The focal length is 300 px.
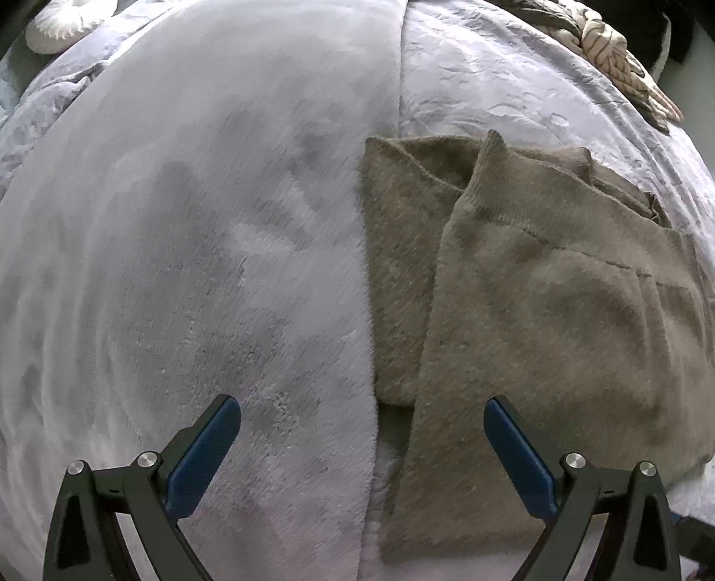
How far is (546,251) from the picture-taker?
0.174m

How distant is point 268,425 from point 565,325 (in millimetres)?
188

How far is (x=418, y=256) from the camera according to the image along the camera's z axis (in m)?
0.169

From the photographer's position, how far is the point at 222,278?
14.5 centimetres

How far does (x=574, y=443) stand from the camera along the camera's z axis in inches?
4.95

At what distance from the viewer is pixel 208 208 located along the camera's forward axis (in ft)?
0.502

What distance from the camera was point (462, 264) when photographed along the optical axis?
169 mm

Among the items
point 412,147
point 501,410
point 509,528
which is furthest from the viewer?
point 412,147

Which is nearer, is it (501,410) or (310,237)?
(501,410)

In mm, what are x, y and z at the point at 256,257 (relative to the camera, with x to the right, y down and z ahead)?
(-54, -18, 152)

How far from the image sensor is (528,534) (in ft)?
0.378

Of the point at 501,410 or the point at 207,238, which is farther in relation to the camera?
the point at 207,238

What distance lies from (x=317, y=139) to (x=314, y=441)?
0.182 meters

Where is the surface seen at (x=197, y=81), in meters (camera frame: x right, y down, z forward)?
(-0.142, -0.190, 0.186)

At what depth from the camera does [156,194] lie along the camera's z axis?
154mm

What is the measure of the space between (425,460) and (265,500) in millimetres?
88

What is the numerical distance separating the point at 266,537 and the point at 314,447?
0.063 metres
